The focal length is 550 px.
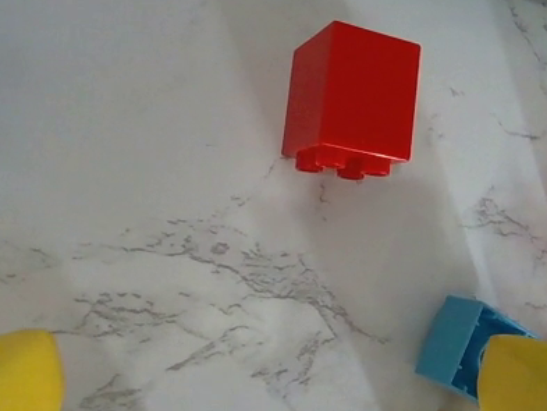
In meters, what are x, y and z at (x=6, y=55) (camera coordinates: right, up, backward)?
(-0.080, 0.045, -0.159)

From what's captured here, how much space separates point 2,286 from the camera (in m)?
0.16

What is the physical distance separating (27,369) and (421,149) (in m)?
0.17

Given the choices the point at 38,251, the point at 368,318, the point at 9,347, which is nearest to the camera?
the point at 9,347

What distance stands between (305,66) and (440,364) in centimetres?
11.3

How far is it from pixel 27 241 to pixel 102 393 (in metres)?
0.05

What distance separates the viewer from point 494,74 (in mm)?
224

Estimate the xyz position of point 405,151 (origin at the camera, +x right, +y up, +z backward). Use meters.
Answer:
(0.041, 0.017, -0.170)

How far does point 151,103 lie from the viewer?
0.17 metres

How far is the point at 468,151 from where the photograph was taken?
218 millimetres

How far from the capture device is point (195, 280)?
0.582 feet

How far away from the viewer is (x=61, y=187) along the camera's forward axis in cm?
16.4

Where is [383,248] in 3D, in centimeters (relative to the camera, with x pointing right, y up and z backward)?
(4.1, -1.6, -20.3)

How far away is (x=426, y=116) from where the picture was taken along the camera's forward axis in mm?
211

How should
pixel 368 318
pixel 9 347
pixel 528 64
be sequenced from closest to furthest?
pixel 9 347
pixel 368 318
pixel 528 64

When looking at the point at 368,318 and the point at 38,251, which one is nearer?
the point at 38,251

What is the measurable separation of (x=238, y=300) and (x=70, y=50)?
0.10 m

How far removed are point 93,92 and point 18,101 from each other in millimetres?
22

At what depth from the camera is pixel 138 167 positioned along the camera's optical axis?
0.17 meters

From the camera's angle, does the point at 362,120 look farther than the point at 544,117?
No

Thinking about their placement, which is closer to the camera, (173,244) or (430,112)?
(173,244)

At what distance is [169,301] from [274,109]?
74 millimetres

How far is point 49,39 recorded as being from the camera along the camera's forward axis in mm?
163
